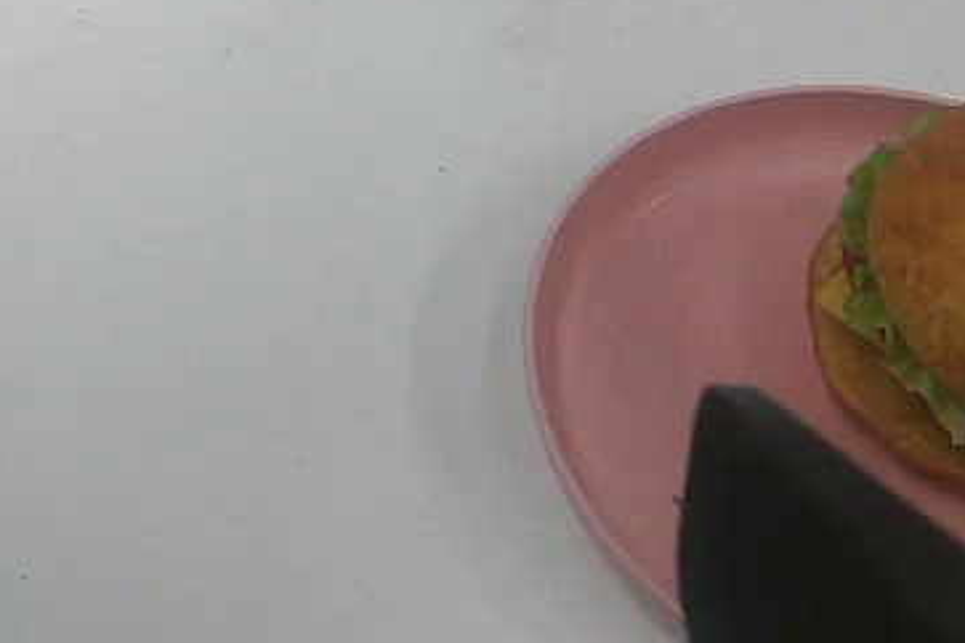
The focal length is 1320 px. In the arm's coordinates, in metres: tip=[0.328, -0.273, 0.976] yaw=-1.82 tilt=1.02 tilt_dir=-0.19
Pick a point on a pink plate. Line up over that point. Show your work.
Pink plate: pixel (671, 267)
Where the gripper would land: below the image
Offset right in the image: about 0.092 m
Offset up in the image: about 0.171 m
Image right, in the arm's axes = (cos(yaw), sin(yaw)) = (cos(-1.82), sin(-1.82)) = (-0.247, -0.969)
Image up, in the arm's axes = (-sin(yaw), cos(yaw)) = (0.969, -0.247)
Move = offset right * image right + offset up * image up = 0.092 * (-0.247, -0.969) + 0.171 * (0.969, -0.247) = (0.143, -0.131) m
New position = tip + move = (0.328, -0.273) + (0.143, -0.131) = (0.471, -0.404) m
Distance to move = sqrt(0.143^2 + (-0.131)^2) = 0.194 m
Already lined up (within 0.02 m)? 0.194 >= 0.02, so no
